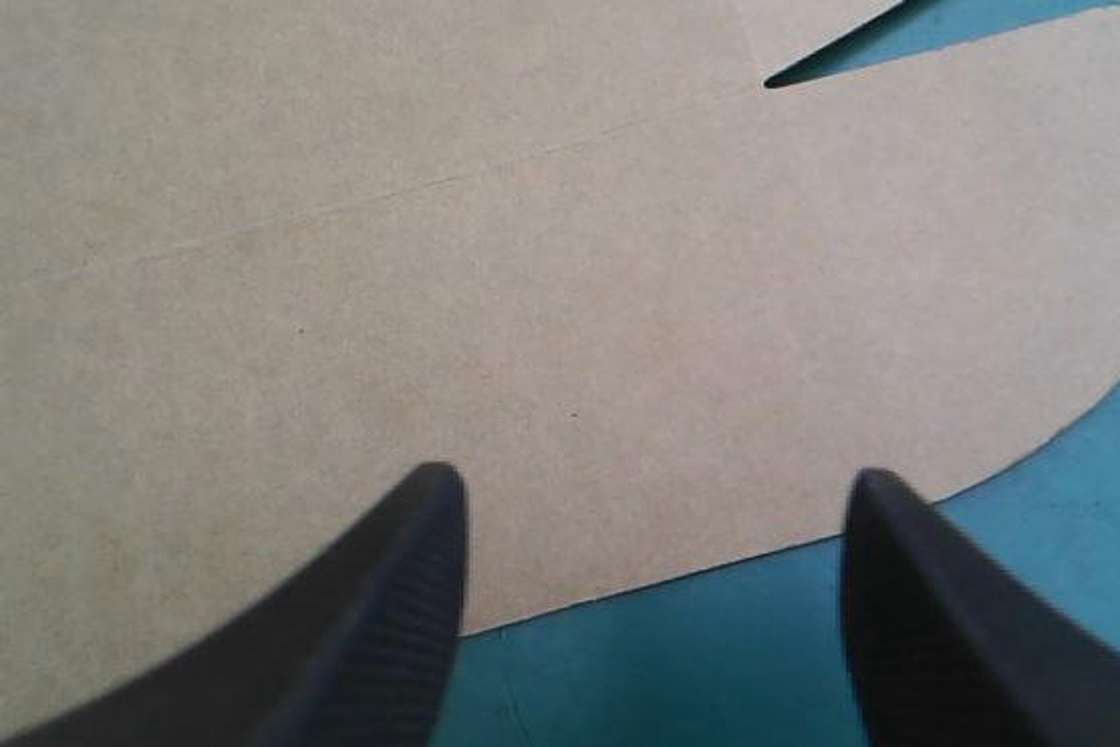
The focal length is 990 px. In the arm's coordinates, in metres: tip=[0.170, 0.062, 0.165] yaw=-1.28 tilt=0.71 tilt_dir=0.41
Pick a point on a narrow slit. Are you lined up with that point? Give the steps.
Narrow slit: pixel (867, 41)
Where the gripper would land if it went straight down: (687, 573)
Offset right in the image ≈ 0.043 m
Offset up in the image ≈ 0.123 m
Image right, in the arm's axes = (cos(yaw), sin(yaw)) = (cos(-1.28), sin(-1.28)) = (0.287, -0.958)
Image up, in the arm's axes = (-sin(yaw), cos(yaw)) = (0.958, 0.287)
Move = offset right · image right + offset up · image up = 0.043 · (0.287, -0.958) + 0.123 · (0.958, 0.287) = (0.130, -0.006) m
Goal = tip + move = (0.170, 0.062) + (0.130, -0.006) = (0.300, 0.056) m
Length of the move = √(0.130² + (-0.006)²) = 0.130 m
Lined up (within 0.02 m)? 0.130 ≥ 0.02, so no
